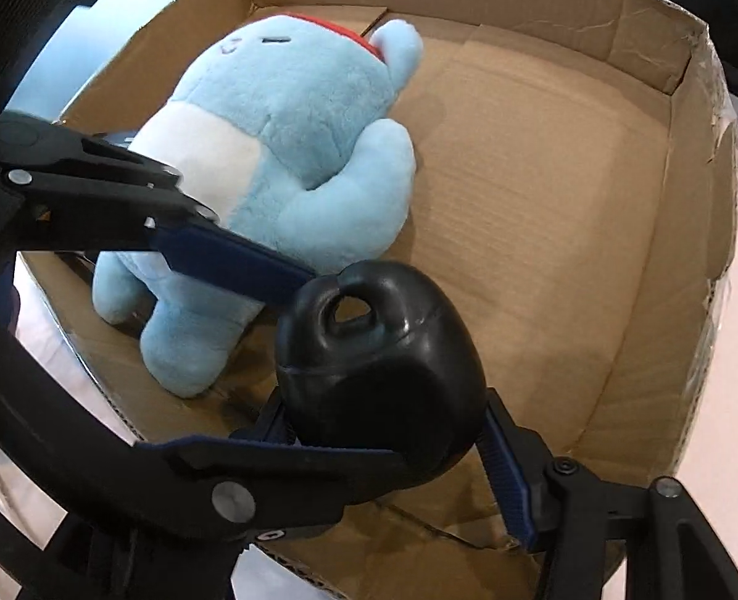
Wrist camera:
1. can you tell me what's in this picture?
a gripper with dark fingers is holding a shiny black rounded object with a hole in it over an open cardboard box, where a light blue plush toy with a white belly is lying.
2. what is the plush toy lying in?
an open cardboard box
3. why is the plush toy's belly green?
its belly isn't green, it's white.
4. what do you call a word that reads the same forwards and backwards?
a palindrome
5. Length of the straight line joining the black kettlebell-shaped weight @ (379, 368) and the point at (648, 221)? Answer in a sentence.
The distance of the black kettlebell-shaped weight @ (379, 368) from the point at (648, 221) is about 19.1 cm.
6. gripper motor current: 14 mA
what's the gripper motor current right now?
14 mA
7. How long would a straight line from the point at (306, 11) to the blue plush toy @ (286, 170) be? Answer in a sentence.
Measured point to point, the point at (306, 11) and the blue plush toy @ (286, 170) are 27.4 cm apart.
